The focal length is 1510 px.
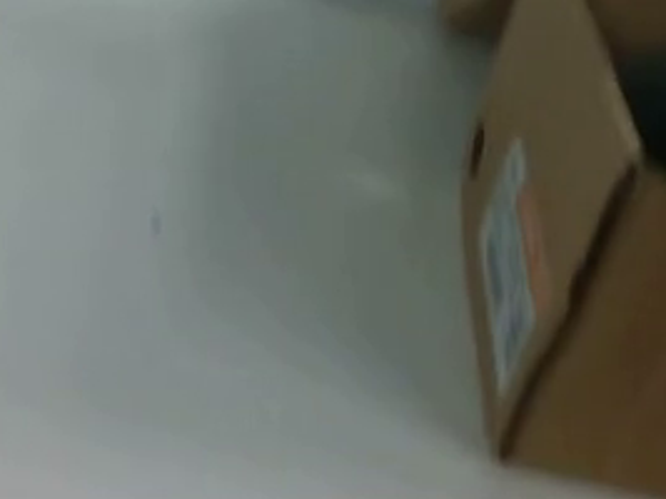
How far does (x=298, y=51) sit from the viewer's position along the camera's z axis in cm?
68.4

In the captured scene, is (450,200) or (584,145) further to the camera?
(450,200)

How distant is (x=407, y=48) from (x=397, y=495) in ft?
1.028

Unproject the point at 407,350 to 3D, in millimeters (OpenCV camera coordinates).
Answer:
(25, 34, 515)

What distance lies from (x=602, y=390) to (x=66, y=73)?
258 millimetres

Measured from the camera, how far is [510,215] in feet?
1.720

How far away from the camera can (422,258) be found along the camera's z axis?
1.857 feet

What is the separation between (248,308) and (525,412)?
0.099 meters

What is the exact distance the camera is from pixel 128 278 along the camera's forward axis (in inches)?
19.81

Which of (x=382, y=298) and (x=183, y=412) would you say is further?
(x=382, y=298)

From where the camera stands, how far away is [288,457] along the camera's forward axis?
1.484ft

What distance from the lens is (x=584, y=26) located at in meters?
0.503

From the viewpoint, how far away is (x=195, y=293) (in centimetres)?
50.8

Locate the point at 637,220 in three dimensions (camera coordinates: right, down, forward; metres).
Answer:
(0.086, -0.008, 0.435)

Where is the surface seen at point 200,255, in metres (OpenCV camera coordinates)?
(-0.046, 0.002, 0.526)

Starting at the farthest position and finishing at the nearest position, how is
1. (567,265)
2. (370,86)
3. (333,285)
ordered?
(370,86)
(333,285)
(567,265)

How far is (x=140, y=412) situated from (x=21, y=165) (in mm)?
132

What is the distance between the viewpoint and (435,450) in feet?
1.560

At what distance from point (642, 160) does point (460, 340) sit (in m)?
0.125

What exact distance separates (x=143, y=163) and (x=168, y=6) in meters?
0.143

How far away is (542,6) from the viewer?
0.566 m

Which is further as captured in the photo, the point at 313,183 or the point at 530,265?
the point at 313,183

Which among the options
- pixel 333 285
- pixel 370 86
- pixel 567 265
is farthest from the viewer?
pixel 370 86
